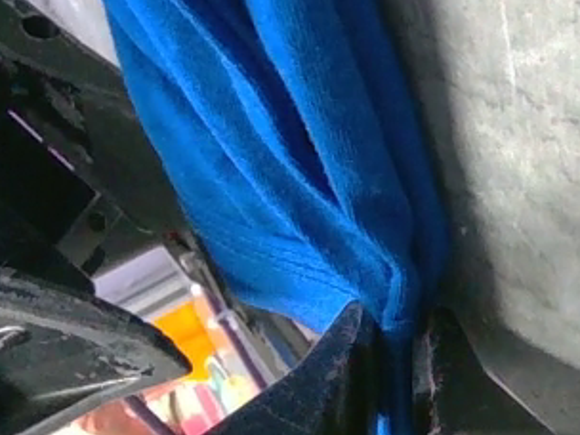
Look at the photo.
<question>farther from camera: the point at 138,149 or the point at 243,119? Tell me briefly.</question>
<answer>The point at 138,149, by depth.</answer>
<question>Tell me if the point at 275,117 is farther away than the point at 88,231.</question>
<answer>No</answer>
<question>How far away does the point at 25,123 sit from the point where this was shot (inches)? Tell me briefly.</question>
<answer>Close to 9.3 inches.</answer>
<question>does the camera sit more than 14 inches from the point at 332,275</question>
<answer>No</answer>
